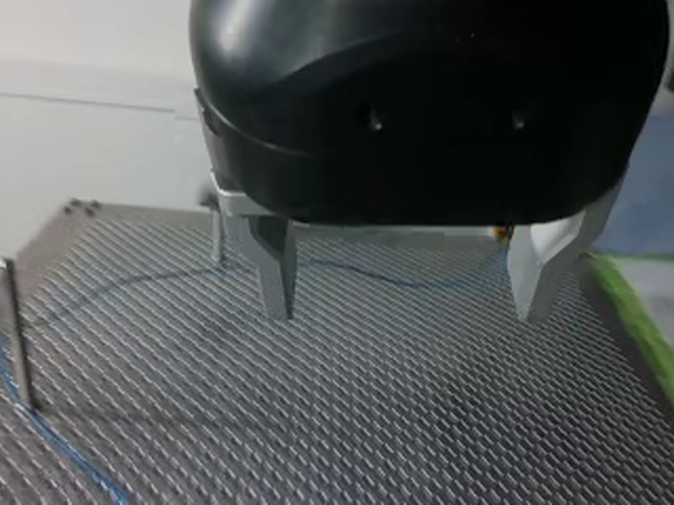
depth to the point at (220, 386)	65 centimetres
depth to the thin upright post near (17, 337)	56 centimetres
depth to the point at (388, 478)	56 centimetres
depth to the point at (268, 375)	67 centimetres
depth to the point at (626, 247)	109 centimetres
